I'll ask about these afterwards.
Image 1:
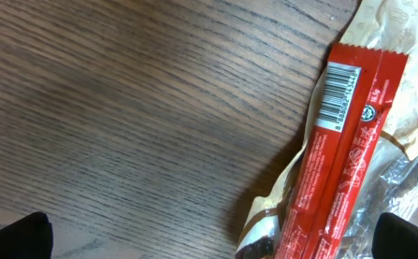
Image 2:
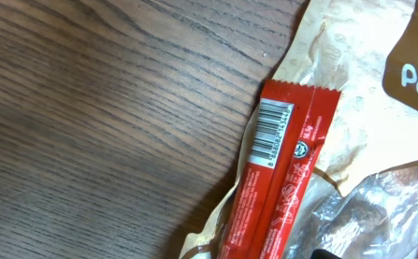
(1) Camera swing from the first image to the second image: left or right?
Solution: right
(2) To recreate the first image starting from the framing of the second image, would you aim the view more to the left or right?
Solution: left
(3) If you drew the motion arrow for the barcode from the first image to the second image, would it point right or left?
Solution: left
